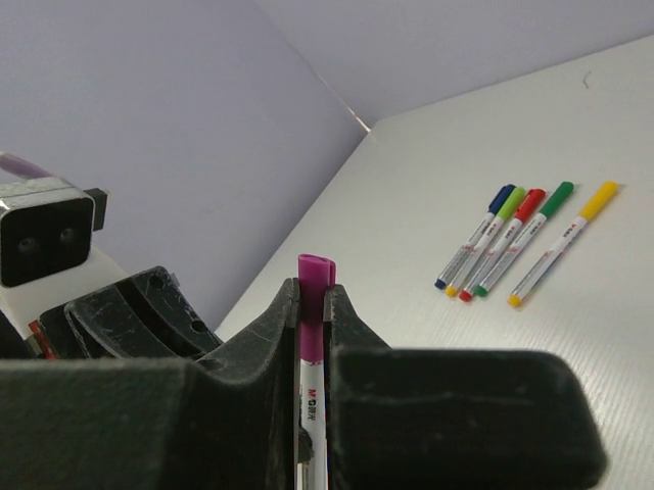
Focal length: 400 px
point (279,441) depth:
7 centimeters
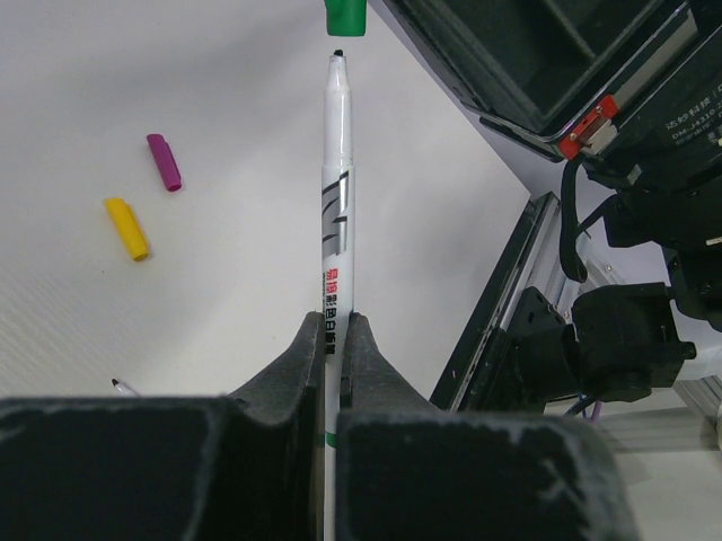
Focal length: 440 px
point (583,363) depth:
36 centimeters
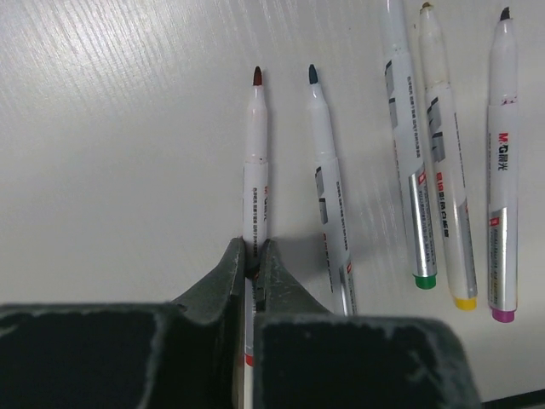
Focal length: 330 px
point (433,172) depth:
14 centimeters
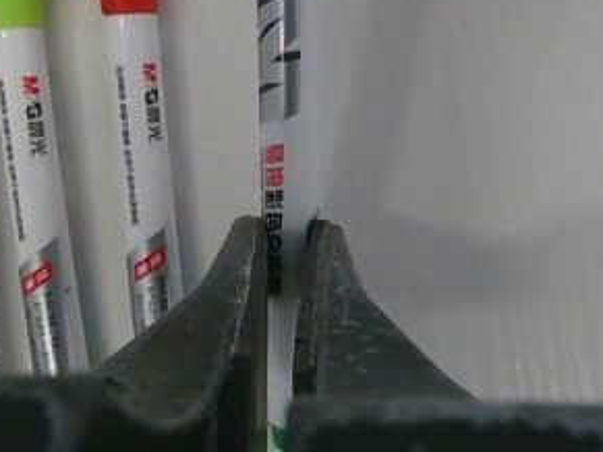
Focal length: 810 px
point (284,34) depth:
13 centimeters
